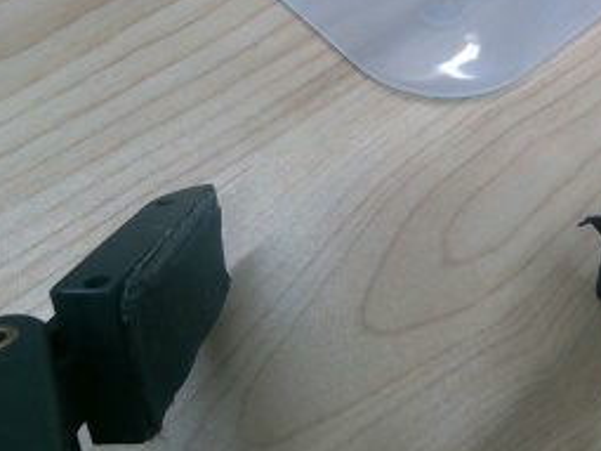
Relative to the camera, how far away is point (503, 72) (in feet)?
0.40

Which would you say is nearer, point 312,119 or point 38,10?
point 312,119

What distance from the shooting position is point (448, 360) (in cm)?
9.6

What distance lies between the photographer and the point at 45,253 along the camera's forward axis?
0.12m

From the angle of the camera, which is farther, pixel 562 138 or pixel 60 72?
pixel 60 72

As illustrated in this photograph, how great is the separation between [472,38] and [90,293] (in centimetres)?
10.9

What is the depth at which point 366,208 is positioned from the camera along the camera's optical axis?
0.11 metres

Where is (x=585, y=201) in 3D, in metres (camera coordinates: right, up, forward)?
(0.064, 0.005, 0.106)

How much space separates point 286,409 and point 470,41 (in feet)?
0.33

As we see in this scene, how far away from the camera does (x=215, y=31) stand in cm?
13.8

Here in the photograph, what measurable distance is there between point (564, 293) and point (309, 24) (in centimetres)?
9.2

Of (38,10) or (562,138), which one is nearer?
(562,138)

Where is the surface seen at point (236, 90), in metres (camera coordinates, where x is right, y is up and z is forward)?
(-0.015, 0.033, 0.129)

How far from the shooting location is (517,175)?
111 millimetres

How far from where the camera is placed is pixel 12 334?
0.07m

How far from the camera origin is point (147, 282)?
71 mm

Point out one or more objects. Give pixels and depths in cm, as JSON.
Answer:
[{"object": "box", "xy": [456, 8], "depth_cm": 13.2}]

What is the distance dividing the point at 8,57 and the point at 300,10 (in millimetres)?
75
